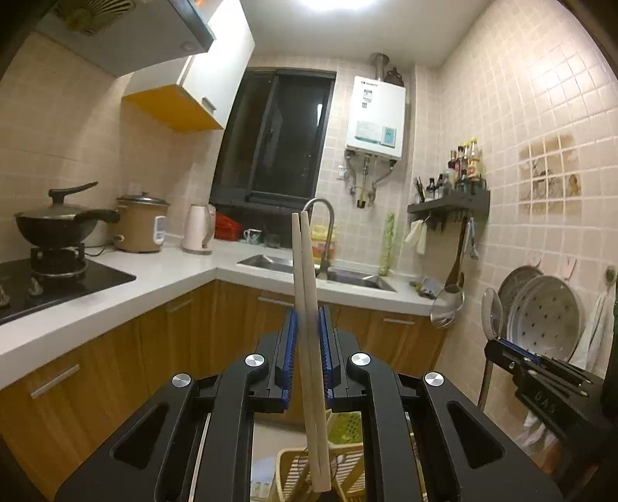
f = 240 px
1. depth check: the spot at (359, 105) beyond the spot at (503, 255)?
Yes
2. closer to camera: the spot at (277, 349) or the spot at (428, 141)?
The spot at (277, 349)
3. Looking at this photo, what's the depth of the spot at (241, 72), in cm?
108.7cm
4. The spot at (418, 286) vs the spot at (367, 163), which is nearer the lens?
The spot at (418, 286)
